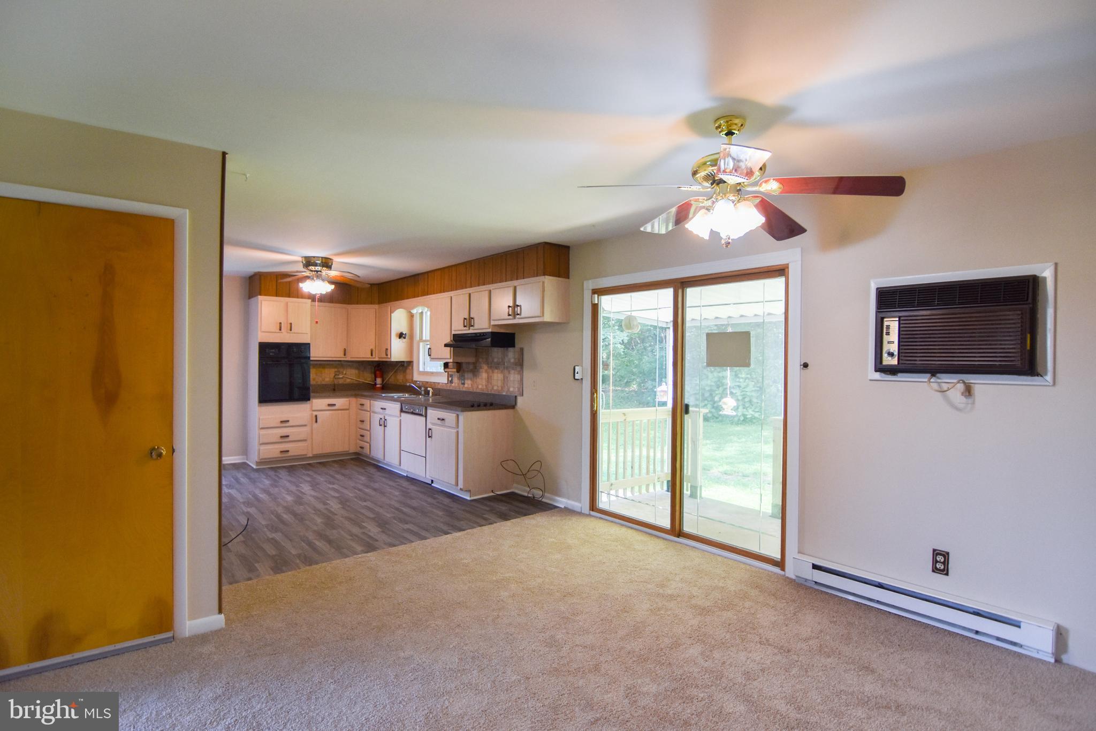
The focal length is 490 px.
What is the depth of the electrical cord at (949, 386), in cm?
263.1
